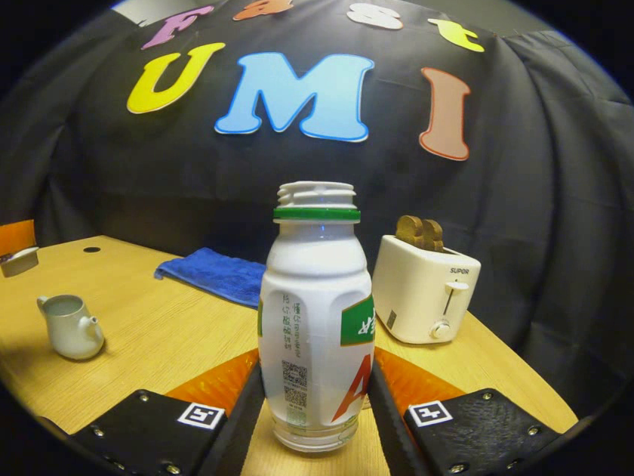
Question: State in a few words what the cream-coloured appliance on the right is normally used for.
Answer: Toasting slices of bread

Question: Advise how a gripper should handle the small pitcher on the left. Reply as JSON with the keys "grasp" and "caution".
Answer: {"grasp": "Hold it by the handle or gently around the body, keeping it upright", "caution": "Use light force and set it down softly, as it may be breakable"}

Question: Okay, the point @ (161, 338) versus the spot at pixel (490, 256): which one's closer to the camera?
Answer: The point @ (161, 338).

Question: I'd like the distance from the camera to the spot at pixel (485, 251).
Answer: Approx. 50.7 cm.

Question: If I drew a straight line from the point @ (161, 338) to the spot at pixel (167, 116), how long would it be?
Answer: Approx. 60.4 cm.

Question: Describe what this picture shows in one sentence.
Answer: A fisheye view shows a gripper around a white plastic bottle at a wooden table that also holds a small pitcher, a blue cloth and a toaster, with colourful letters spelling "Fast UMI" on a black curtain behind.

